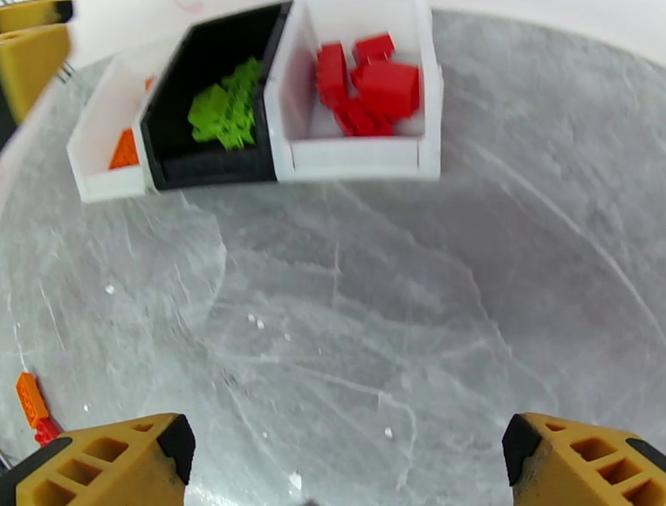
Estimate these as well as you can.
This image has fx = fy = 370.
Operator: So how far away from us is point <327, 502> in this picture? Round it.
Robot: 21cm
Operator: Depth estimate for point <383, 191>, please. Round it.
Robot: 28cm
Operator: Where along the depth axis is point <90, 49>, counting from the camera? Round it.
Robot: 51cm
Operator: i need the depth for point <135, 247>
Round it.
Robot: 32cm
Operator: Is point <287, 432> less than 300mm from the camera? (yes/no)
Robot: yes
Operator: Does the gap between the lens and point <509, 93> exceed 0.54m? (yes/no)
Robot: no
